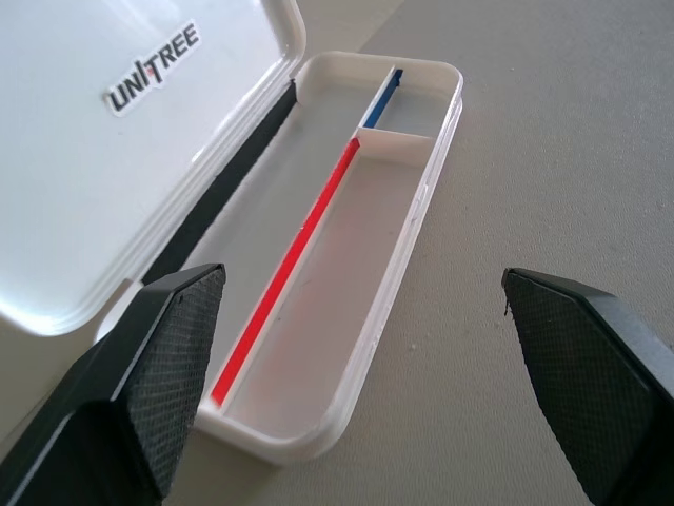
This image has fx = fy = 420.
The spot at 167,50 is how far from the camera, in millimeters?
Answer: around 170 millimeters
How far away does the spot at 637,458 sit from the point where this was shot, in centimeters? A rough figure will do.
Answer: around 6 centimeters
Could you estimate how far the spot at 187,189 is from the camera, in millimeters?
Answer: around 184 millimeters
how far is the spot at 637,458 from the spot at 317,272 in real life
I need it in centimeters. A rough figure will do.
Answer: around 13 centimeters
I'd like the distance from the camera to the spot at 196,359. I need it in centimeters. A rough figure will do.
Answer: around 8 centimeters
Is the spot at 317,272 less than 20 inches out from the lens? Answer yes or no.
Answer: yes
